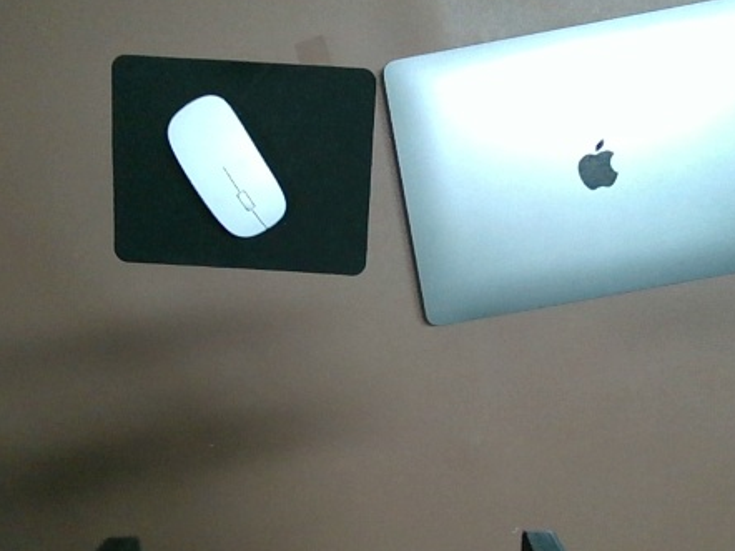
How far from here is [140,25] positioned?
1.650ft

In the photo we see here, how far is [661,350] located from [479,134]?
0.237 m

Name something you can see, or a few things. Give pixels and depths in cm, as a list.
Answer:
- silver-grey laptop (669,97): 49.8 cm

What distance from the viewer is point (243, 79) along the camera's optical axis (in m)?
0.506

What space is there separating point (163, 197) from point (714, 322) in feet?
1.521

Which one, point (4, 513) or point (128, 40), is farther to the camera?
point (4, 513)

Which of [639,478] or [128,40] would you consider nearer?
[128,40]

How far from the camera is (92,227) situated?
1.731 ft

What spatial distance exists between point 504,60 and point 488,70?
0.015 m

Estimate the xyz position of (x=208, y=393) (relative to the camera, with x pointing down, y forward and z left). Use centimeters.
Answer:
(10.1, 54.7, 13.5)

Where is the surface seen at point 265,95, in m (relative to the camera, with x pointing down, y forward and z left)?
(-0.139, 0.508, 0.079)

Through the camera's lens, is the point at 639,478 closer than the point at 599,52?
No

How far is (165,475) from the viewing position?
1.837 ft

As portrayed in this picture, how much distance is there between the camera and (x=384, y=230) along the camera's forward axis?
1.716 feet

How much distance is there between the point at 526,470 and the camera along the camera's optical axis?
0.553m

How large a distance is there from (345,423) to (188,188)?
0.766 ft

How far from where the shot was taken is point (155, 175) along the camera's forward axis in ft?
1.701

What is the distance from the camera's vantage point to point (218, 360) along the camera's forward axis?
54.3 cm
